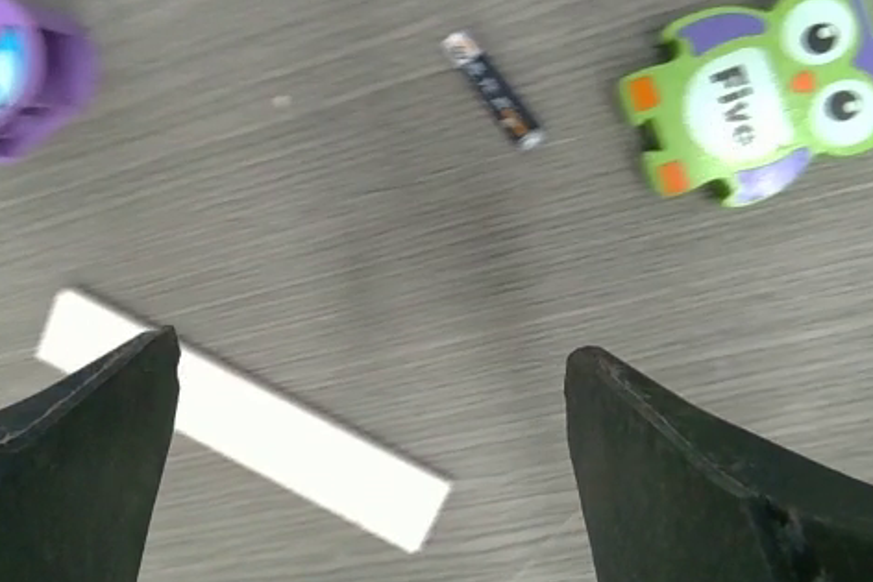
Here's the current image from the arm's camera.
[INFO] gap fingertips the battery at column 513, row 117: 120mm
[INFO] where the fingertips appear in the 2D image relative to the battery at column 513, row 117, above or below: below
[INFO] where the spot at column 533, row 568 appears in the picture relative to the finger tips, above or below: below
